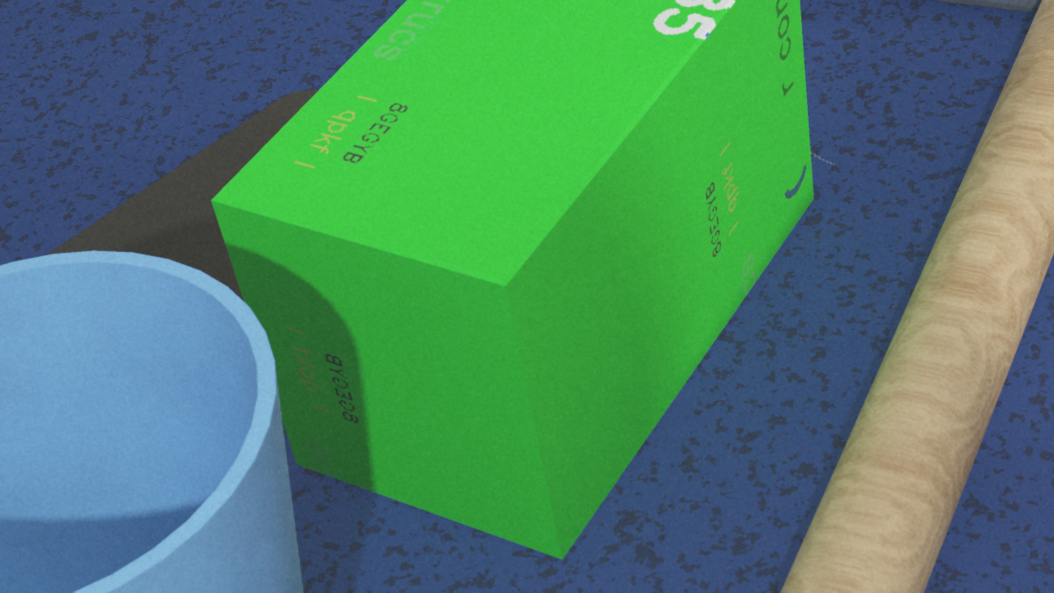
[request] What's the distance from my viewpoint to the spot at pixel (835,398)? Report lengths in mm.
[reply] Its depth is about 448 millimetres.
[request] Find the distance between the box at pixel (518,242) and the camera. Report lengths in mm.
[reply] It's 381 millimetres away.
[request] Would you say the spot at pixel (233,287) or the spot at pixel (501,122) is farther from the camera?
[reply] I'd go with the spot at pixel (233,287).
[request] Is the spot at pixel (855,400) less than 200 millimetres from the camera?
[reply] No.
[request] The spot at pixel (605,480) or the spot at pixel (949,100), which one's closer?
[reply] Going with the spot at pixel (605,480).
